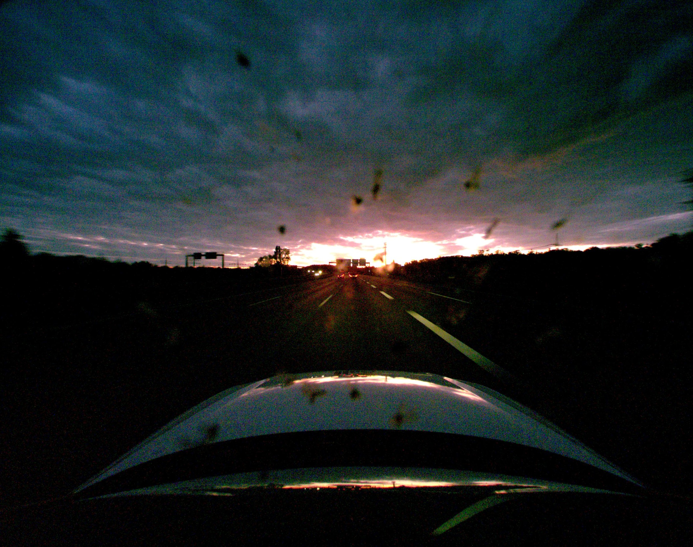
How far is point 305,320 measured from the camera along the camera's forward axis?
28.0ft

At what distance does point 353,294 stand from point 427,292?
5203 mm

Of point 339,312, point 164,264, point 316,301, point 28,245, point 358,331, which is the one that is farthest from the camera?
point 164,264

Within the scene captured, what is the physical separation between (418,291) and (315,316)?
11942 mm

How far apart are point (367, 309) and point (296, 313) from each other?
2.87 metres

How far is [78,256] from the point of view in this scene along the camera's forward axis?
164 feet

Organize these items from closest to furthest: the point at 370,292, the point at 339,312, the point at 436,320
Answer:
the point at 436,320
the point at 339,312
the point at 370,292

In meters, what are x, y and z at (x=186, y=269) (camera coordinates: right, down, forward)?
(-45.64, -0.81, 71.69)

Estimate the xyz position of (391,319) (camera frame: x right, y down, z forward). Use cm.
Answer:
(128, 151, 841)

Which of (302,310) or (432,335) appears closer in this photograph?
(432,335)

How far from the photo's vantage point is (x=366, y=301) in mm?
13929

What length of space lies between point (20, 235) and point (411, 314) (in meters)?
67.6

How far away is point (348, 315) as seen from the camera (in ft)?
30.7

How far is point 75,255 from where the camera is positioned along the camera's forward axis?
49.8 m

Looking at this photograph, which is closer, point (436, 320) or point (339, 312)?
point (436, 320)

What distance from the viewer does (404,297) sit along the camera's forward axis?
1517 cm

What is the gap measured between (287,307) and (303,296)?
5850mm

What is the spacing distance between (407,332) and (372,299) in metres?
8.15

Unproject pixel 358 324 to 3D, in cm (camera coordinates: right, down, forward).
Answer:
(21, 152, 758)

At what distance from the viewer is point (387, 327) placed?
721 cm

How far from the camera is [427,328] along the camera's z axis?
22.7 ft

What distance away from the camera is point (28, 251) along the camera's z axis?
1716 inches

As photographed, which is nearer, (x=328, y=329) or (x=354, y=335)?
(x=354, y=335)
